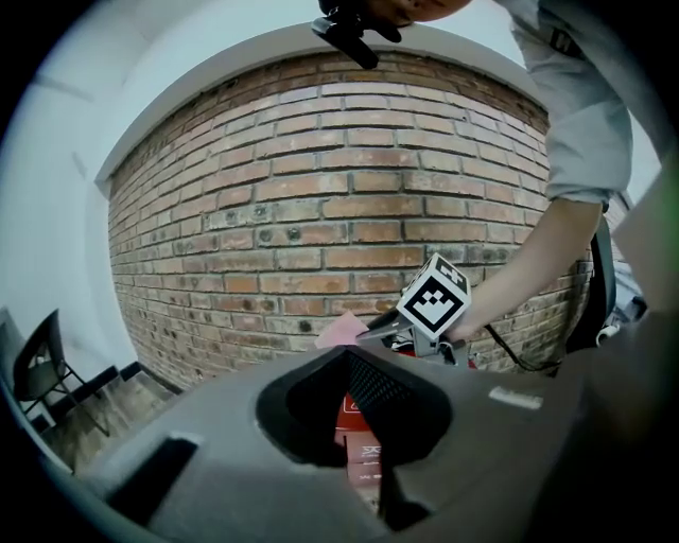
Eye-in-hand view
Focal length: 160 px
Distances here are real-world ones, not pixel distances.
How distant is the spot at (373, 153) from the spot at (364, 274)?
0.293 metres
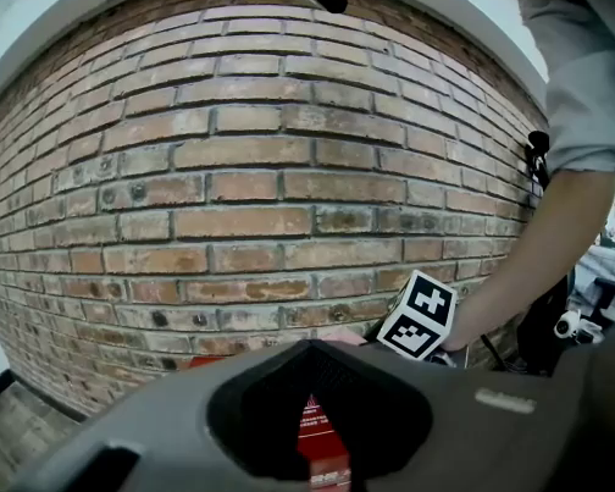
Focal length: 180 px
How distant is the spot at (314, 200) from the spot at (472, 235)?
0.431 metres
